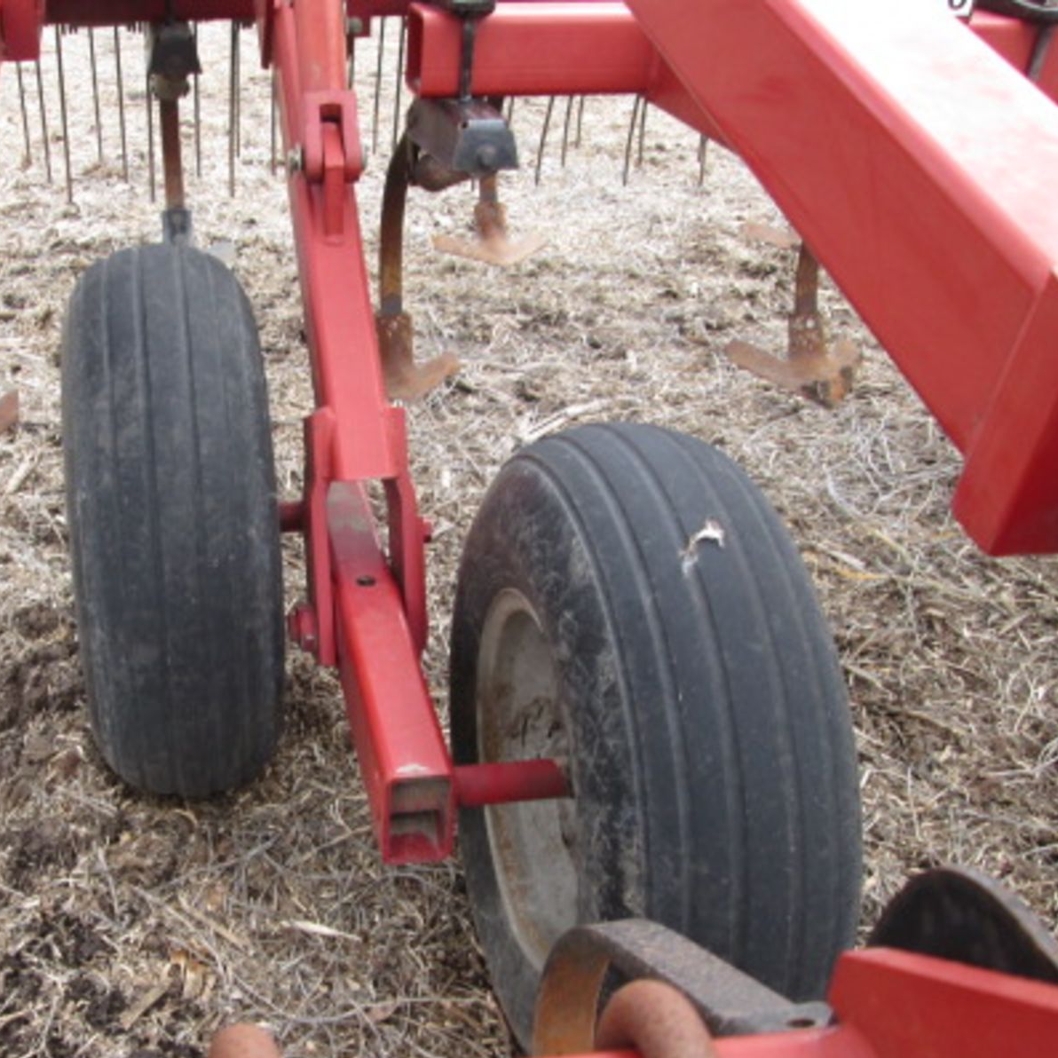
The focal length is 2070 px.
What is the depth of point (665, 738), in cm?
197.2
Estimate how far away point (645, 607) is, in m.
2.017
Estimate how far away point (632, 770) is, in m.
1.993
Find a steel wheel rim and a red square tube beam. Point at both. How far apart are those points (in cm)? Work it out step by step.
Steel wheel rim: pixel (527, 735), depth ~ 242.5 cm
Red square tube beam: pixel (385, 692), depth ~ 218.1 cm
Difference across the image ~ 18.5 cm
Depth difference = 242.5 - 218.1 = 24.4 cm
Straight-line distance = sqrt(difference across the image**2 + depth difference**2) = sqrt(18.5**2 + 24.4**2) = 30.6 cm
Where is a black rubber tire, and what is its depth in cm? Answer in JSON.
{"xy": [651, 711], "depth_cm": 198.5}
